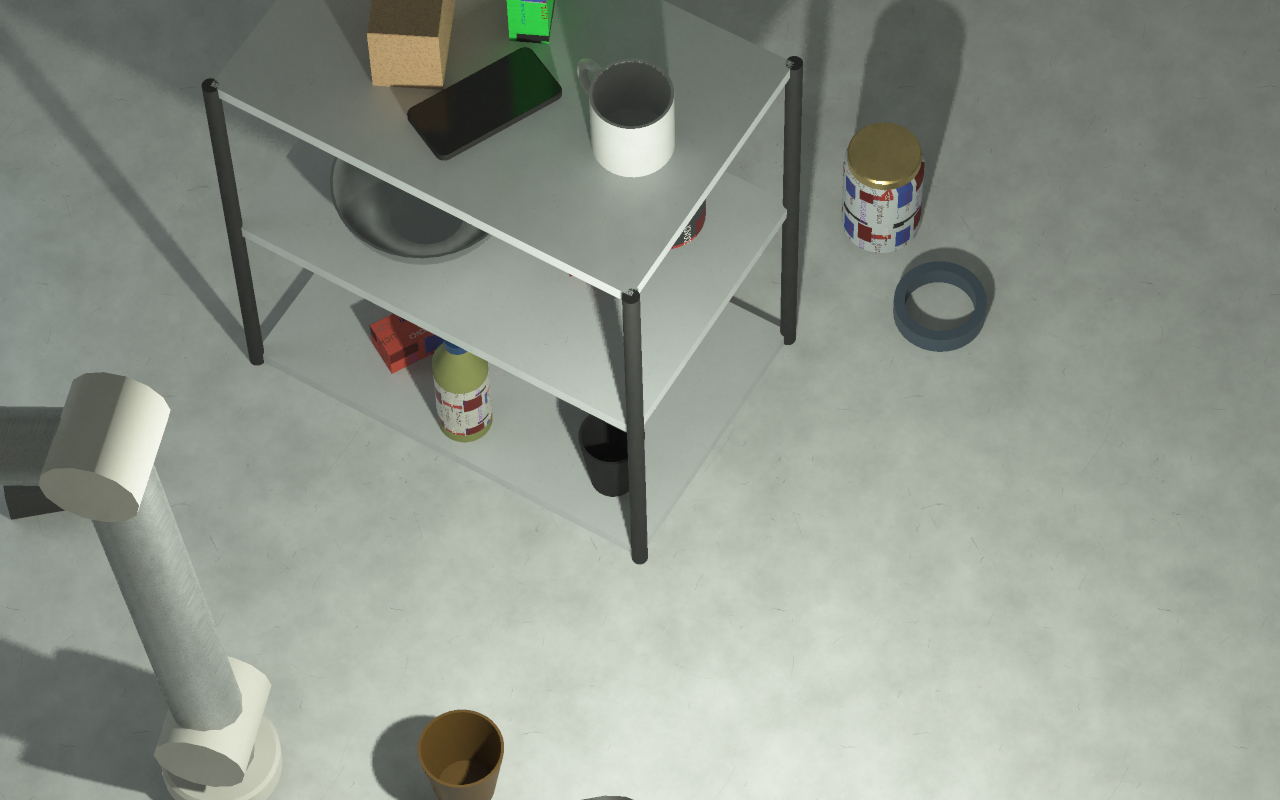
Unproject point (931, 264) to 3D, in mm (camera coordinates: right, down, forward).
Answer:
(314, -146, 4884)

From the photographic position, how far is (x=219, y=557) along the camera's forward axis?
15.563ft

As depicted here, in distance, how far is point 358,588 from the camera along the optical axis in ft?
15.493

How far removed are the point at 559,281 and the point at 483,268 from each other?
0.259ft

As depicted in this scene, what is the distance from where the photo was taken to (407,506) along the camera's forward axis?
4.771m

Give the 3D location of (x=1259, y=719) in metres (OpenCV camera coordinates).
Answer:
(0.632, 0.326, 4.629)

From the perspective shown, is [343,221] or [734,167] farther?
[734,167]

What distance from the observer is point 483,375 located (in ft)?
15.419

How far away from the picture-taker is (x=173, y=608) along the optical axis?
168.12 inches

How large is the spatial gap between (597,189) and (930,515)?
0.622 m

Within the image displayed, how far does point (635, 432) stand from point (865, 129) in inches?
20.82

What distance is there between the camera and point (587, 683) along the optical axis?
15.295 ft

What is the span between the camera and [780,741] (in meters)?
4.625

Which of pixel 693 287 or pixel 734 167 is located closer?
pixel 693 287

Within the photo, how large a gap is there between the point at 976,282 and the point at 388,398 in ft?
2.109

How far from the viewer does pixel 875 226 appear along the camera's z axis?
4.870m
